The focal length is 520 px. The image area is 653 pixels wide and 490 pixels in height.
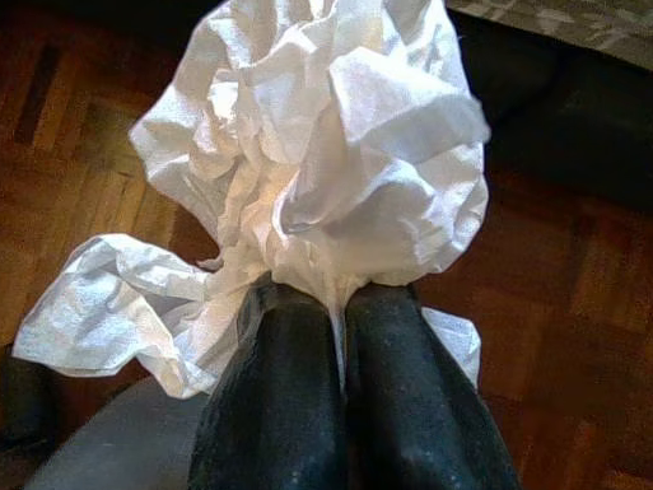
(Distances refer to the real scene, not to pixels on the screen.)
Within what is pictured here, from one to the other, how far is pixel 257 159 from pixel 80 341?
51mm

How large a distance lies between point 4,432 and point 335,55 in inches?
27.20

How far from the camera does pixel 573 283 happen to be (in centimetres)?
70.3

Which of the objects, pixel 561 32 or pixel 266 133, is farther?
pixel 561 32

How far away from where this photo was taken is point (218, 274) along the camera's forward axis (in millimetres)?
110

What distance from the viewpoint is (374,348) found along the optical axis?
67 millimetres

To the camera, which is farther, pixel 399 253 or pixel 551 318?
pixel 551 318

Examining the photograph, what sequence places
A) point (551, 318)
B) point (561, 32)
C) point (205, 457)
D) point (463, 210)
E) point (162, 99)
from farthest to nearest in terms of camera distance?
point (551, 318), point (561, 32), point (162, 99), point (463, 210), point (205, 457)

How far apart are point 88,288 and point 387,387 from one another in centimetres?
7.1

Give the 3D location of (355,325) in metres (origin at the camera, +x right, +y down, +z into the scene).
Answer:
(0.004, 0.011, 0.072)

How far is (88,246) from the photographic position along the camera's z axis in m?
0.11

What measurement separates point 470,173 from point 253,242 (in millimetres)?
42

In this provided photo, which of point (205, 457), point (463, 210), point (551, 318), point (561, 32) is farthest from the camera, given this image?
point (551, 318)

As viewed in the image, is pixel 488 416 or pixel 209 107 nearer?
pixel 488 416

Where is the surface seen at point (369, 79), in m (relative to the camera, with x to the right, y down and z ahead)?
(0.006, -0.023, 0.071)

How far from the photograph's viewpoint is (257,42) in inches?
3.87

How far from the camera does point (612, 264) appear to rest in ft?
2.34

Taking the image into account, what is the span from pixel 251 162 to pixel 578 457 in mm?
779

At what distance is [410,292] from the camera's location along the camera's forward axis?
0.262 ft

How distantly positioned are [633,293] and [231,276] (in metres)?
0.76

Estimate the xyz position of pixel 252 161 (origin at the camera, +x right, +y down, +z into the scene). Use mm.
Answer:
(-14, -16, 98)

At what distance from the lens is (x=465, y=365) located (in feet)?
0.31

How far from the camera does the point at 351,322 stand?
73mm
